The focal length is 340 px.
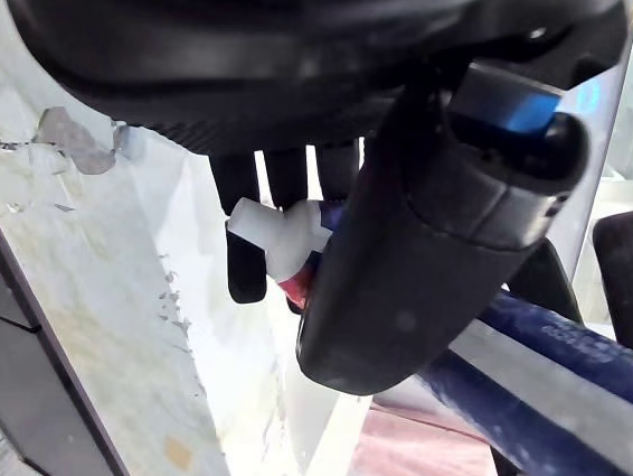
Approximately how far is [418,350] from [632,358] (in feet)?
0.134

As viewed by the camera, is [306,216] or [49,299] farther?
[49,299]

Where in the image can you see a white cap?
(272, 226)

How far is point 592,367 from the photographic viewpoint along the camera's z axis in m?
0.065

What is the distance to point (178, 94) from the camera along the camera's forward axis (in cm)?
5.4

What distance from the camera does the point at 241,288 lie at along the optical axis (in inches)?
5.59

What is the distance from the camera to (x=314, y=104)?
5.9 cm

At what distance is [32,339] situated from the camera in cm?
28.9

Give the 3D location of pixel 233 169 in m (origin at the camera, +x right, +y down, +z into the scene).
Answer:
(-0.031, -0.026, 0.128)

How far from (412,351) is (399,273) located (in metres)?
0.022

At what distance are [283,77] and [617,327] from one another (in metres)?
0.145

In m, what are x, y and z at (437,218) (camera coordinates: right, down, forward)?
(0.017, -0.003, 0.048)

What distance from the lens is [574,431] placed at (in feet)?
0.199

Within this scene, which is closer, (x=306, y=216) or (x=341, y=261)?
(x=341, y=261)

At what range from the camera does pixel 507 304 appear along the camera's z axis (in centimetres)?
8.1

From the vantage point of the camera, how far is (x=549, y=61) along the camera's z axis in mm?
46

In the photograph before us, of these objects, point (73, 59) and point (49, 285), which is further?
point (49, 285)
